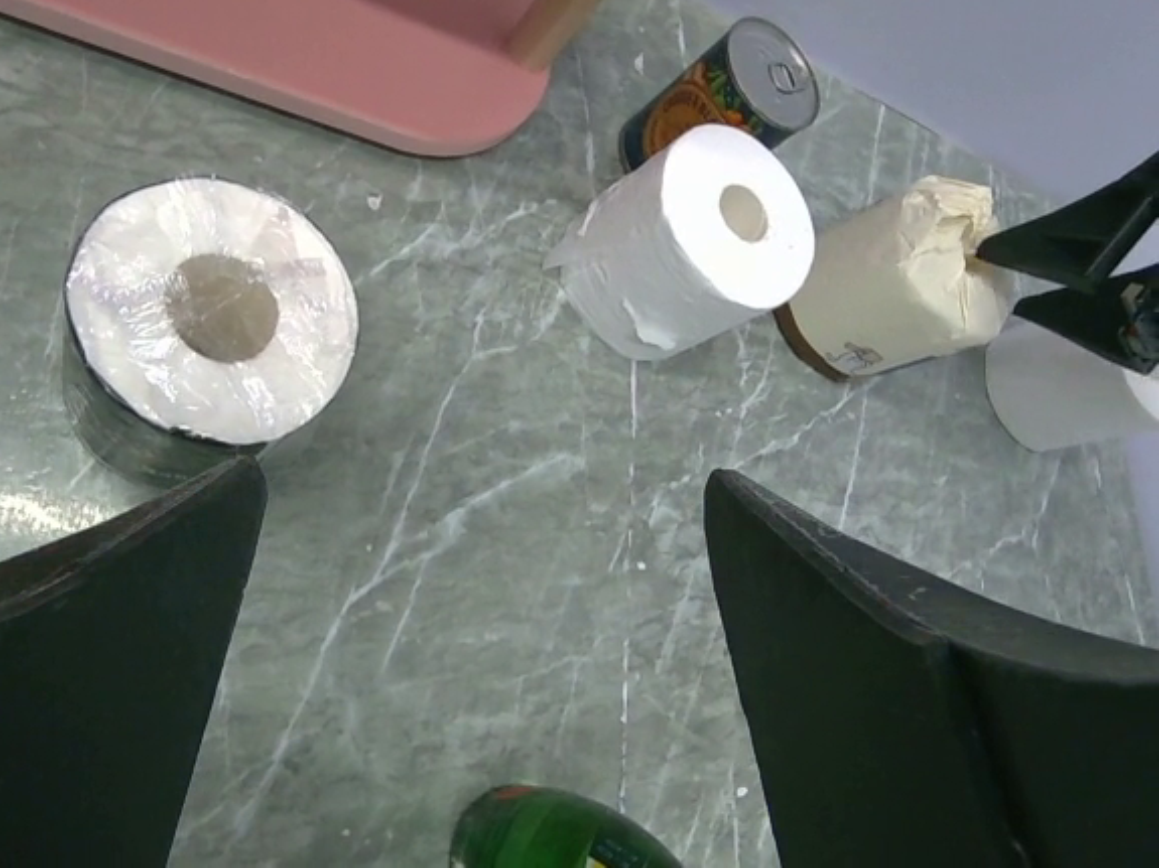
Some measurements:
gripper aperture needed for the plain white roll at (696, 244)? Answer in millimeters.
101 mm
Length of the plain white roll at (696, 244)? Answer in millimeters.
144 mm
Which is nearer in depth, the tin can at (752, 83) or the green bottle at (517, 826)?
The green bottle
